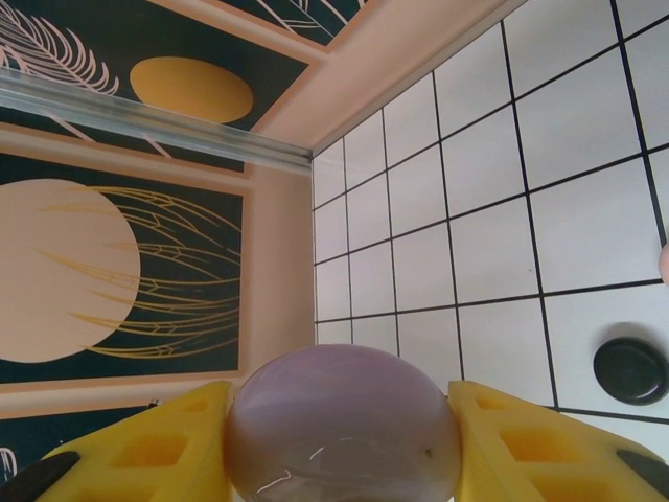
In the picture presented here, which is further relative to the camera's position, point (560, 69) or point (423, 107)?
point (423, 107)

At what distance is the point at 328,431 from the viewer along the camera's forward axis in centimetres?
7.6

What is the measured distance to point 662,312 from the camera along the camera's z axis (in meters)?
0.30

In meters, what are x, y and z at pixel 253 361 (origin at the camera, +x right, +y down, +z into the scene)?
(-0.138, 0.181, 0.706)

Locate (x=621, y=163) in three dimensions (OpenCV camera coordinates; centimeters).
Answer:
(23.4, -7.5, 33.3)

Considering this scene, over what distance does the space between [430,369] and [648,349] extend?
0.23m

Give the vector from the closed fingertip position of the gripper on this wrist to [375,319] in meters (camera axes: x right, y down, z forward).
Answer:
(0.056, 0.055, 0.482)

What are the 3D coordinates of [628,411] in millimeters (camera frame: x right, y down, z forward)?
(226, 120, 314)

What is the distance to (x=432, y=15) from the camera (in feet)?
1.58

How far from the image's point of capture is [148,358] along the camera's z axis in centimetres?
62.0

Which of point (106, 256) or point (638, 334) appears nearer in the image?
point (638, 334)

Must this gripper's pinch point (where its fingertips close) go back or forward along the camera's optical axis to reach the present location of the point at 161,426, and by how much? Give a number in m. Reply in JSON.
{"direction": "back", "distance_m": 0.022}

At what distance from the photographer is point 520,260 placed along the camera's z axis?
1.316 ft

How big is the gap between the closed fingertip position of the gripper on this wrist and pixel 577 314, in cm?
33.1

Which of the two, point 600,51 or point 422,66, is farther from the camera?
point 422,66

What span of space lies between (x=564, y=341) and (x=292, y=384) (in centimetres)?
35.1

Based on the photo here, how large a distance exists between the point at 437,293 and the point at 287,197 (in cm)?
41.3

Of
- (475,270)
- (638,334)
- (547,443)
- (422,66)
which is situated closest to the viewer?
(547,443)

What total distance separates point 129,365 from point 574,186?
610 millimetres

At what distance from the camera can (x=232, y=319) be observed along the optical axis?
700 millimetres

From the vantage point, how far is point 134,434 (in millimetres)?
70

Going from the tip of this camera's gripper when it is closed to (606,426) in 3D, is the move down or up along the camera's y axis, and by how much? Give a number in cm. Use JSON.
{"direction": "down", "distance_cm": 10.1}

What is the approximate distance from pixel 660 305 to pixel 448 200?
0.23 meters

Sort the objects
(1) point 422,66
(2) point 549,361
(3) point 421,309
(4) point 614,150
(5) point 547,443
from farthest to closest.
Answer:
(1) point 422,66 > (3) point 421,309 > (2) point 549,361 > (4) point 614,150 > (5) point 547,443

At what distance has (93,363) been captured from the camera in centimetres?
57.9

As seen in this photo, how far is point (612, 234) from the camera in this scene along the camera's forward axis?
1.098 ft

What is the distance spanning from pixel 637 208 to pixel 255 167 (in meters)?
0.61
